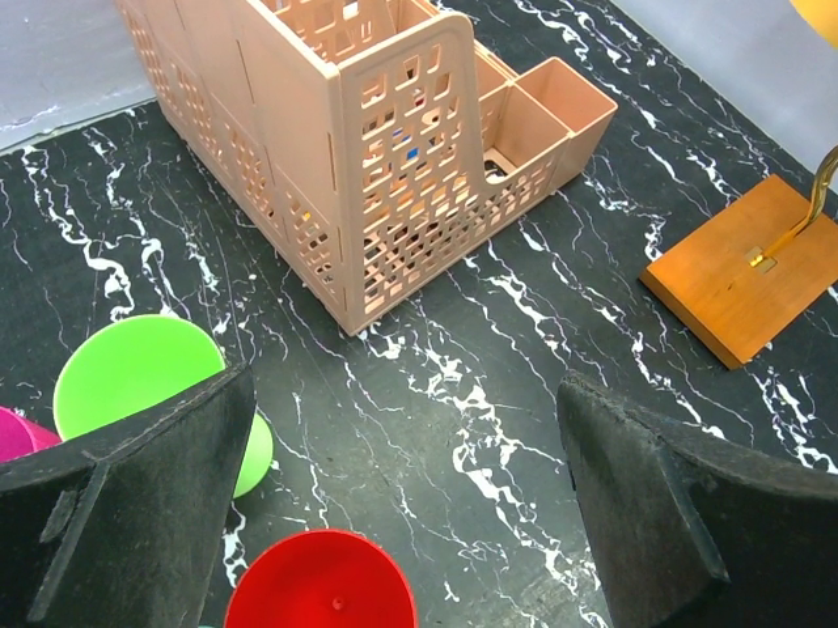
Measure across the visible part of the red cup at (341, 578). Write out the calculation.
Real size ≈ 7.2 cm
Endpoints: (242, 578), (405, 578)
Apparent size = 405 - 242 = 163 px
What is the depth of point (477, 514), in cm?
39.7
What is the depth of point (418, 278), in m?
0.457
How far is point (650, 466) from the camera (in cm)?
9.0
